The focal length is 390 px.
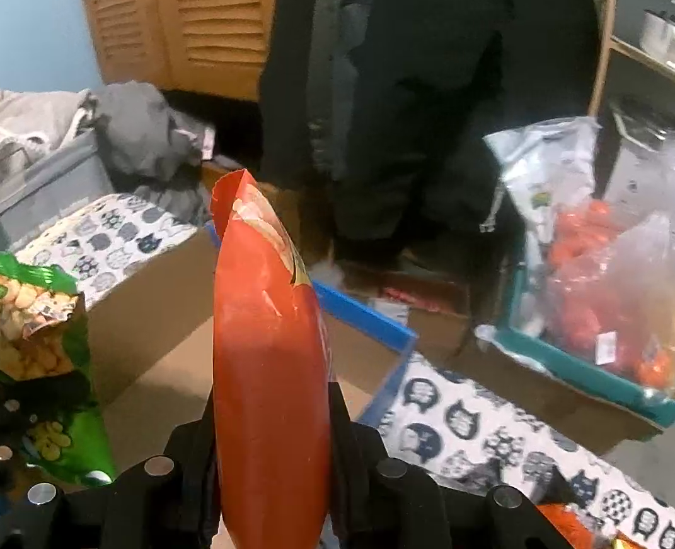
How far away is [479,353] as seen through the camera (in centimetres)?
51.5

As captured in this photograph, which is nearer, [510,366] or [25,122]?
[510,366]

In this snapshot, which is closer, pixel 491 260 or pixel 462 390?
pixel 462 390

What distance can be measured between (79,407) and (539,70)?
0.596 metres

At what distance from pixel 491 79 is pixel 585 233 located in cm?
24.1

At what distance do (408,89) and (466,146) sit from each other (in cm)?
15.9

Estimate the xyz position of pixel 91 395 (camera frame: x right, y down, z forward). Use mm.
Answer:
(-118, 59, 154)

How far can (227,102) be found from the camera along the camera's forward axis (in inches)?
36.05

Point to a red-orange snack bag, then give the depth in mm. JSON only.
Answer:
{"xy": [271, 382], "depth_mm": 80}

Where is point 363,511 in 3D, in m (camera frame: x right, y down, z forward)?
(0.007, 0.048, 0.069)

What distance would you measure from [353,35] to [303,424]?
52.0 cm

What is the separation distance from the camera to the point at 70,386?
0.469 feet

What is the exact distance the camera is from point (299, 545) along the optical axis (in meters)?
0.075

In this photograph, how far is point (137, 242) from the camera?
0.509 meters

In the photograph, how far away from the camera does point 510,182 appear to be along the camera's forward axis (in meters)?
0.472

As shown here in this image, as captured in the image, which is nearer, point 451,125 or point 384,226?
point 451,125

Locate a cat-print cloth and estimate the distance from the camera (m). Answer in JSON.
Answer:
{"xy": [482, 432], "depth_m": 0.329}

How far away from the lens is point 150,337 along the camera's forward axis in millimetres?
353

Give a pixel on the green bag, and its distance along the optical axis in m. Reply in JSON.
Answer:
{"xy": [41, 356], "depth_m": 0.127}

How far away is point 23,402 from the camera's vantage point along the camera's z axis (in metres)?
0.121
